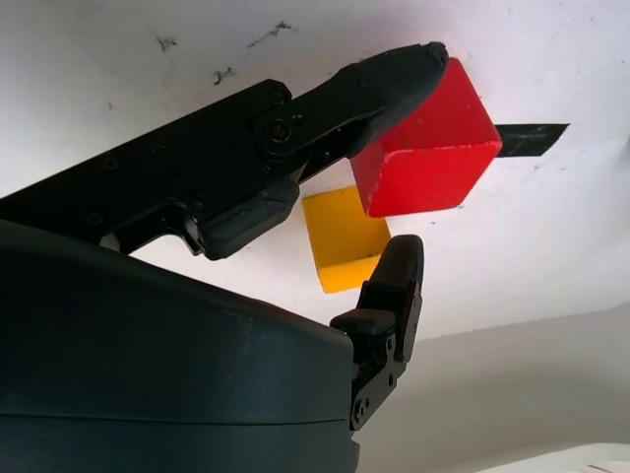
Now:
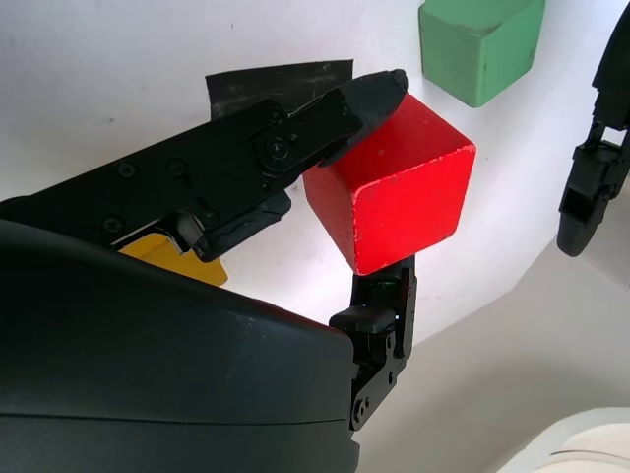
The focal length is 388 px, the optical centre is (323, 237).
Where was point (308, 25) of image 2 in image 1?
[546, 91]
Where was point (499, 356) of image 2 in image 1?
[567, 363]
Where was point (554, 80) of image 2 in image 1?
out of view
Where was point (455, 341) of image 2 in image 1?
[527, 333]
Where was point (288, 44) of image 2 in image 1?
[520, 104]
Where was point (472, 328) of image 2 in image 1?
[551, 327]
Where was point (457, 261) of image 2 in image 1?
[569, 276]
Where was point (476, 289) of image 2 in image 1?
[575, 300]
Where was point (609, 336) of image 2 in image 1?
out of view
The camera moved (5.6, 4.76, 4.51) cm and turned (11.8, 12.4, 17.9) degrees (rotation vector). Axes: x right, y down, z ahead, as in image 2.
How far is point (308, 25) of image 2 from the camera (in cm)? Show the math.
Same point in image 1: (546, 91)
Lens distortion: small
With the camera's turn undone = (546, 91) rotated by (-11.8, -12.4, -17.9) degrees = (401, 144)
Shift in y = 144 - 25 = 119 px
Pixels from centre = 144 - 237 = -93 px
Depth = (focal length * move down - pixels from centre * move ahead) / shift = (388 * 4.76 - (-93) * 4.51) / 119 = (1846.88 - (-419.43)) / 119 = 2266.31 / 119 = 19.0 cm
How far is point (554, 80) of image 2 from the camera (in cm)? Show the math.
Same point in image 1: out of view, so can't triangulate
Depth by eye ≈ 35.9 cm
